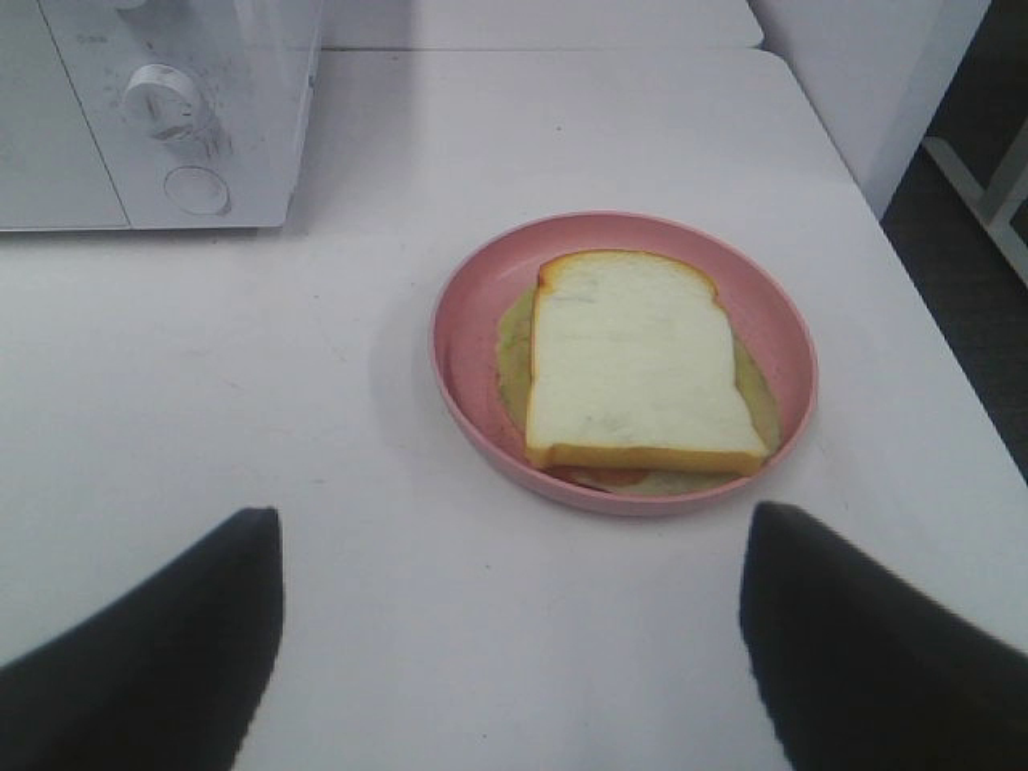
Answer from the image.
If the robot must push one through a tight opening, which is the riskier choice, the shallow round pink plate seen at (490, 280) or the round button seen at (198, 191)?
the shallow round pink plate
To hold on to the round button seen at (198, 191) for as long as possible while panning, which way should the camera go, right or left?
left
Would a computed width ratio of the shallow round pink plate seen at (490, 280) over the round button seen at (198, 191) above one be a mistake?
no
